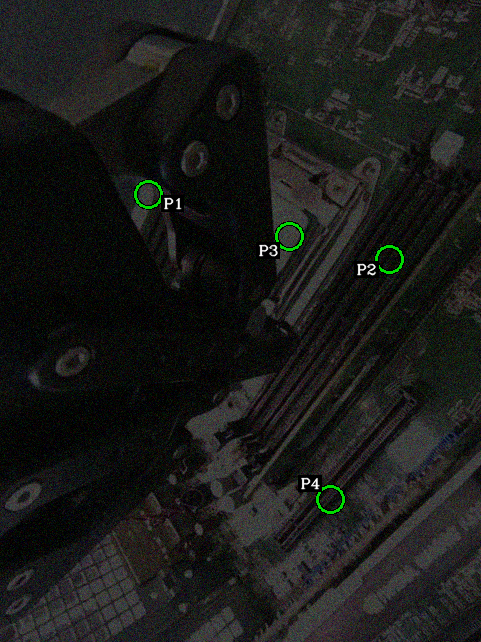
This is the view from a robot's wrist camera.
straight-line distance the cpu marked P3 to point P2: 4.5 centimetres
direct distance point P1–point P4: 19.6 centimetres
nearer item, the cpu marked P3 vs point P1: the cpu marked P3
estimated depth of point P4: 15.6 centimetres
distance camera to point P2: 14.9 centimetres
